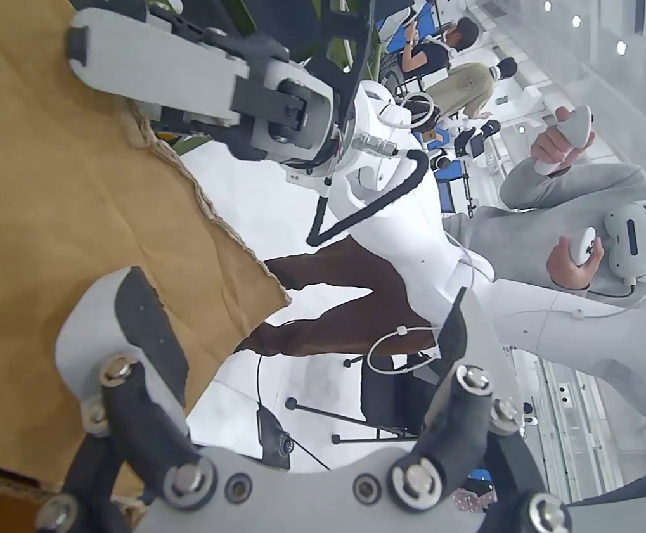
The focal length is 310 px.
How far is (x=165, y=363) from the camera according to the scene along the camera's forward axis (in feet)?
0.29

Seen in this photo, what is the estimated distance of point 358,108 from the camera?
21.3cm

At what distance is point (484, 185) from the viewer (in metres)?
4.51

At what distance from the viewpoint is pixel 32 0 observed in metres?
0.08

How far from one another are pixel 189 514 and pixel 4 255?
0.10 metres

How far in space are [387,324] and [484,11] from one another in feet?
27.00

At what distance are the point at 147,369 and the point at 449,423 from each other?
77 mm

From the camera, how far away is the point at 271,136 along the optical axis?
140mm

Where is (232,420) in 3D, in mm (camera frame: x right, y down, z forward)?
(-336, 577, 1089)

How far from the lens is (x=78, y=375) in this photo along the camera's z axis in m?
0.07

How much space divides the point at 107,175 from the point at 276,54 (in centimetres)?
8.4

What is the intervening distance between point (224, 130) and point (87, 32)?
0.06 m

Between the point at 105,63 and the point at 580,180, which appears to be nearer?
the point at 105,63

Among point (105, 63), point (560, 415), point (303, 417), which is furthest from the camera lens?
point (560, 415)

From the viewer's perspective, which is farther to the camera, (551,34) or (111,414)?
(551,34)

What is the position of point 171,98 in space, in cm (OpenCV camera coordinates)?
(-5.1, -5.7, 9.9)

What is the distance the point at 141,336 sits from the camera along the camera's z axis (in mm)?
84

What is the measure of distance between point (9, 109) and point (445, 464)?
5.86 inches

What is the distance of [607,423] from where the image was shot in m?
3.25

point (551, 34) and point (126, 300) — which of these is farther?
point (551, 34)

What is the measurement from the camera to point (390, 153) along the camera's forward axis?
0.22 m

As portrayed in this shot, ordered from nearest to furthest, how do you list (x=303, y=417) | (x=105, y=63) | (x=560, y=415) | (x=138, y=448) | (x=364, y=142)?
(x=138, y=448)
(x=105, y=63)
(x=364, y=142)
(x=303, y=417)
(x=560, y=415)

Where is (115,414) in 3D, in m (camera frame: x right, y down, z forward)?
(-0.047, 0.033, 0.063)
